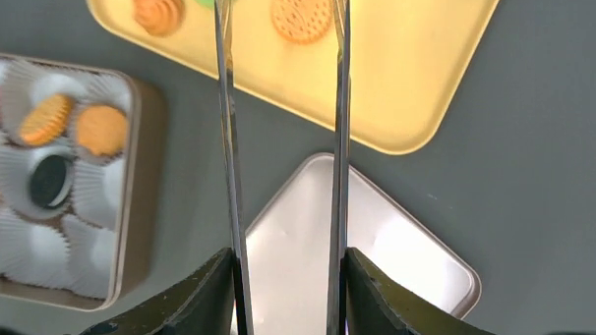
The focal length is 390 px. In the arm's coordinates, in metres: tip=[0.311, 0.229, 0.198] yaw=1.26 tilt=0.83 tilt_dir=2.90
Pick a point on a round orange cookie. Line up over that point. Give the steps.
Round orange cookie: at (157, 3)
Spot straight below the gripper: (307, 216)
Gap right in the picture: about -0.121 m
Gap up in the picture: about 0.172 m
Picture right, in the arm's axes = (cos(yaw), sin(yaw)) = (cos(1.26), sin(1.26)) = (0.306, 0.952)
Picture up, in the arm's axes = (-sin(yaw), cos(yaw)) = (-0.952, 0.306)
Move = gap right * picture right + gap up * picture up = -0.121 * (0.306, 0.952) + 0.172 * (-0.952, 0.306) = (-0.201, -0.063) m
New position = tip + move = (0.311, 0.229) + (-0.201, -0.063) = (0.110, 0.166) m
Distance to move = sqrt((-0.201)^2 + (-0.063)^2) = 0.211 m
Lined up before moving (within 0.02 m)? 0.211 >= 0.02, so no
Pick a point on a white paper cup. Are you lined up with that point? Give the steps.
White paper cup: at (92, 244)
Spot straight below the gripper: (307, 216)
Gap right in the picture: about -0.184 m
Gap up in the picture: about -0.025 m
Picture right, in the arm's axes = (cos(yaw), sin(yaw)) = (cos(1.26), sin(1.26)) = (0.306, 0.952)
Picture up, in the arm's axes = (-sin(yaw), cos(yaw)) = (-0.952, 0.306)
Move = gap right * picture right + gap up * picture up = -0.184 * (0.306, 0.952) + (-0.025) * (-0.952, 0.306) = (-0.033, -0.183) m
New position = tip + move = (0.311, 0.229) + (-0.033, -0.183) = (0.278, 0.046) m
Distance to move = sqrt((-0.033)^2 + (-0.183)^2) = 0.186 m
Lined up (within 0.02 m)? 0.186 >= 0.02, so no
